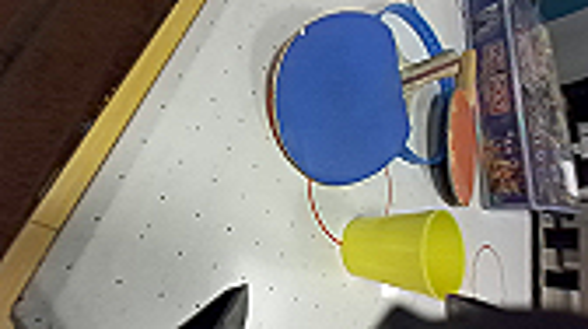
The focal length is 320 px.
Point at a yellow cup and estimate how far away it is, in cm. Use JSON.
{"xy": [404, 253], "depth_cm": 24.5}
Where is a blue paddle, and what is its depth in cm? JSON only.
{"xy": [341, 96], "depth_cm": 29.0}
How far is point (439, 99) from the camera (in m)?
0.466
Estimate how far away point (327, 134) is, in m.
0.281
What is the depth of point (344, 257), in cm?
29.3
